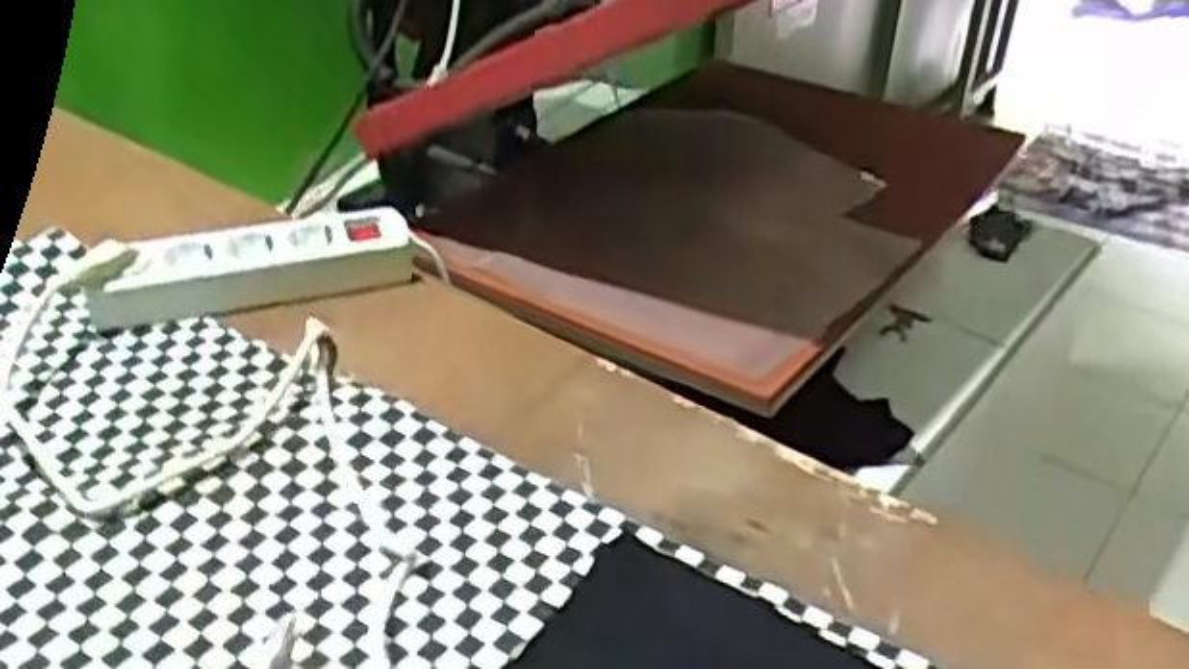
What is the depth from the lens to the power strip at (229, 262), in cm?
88.2
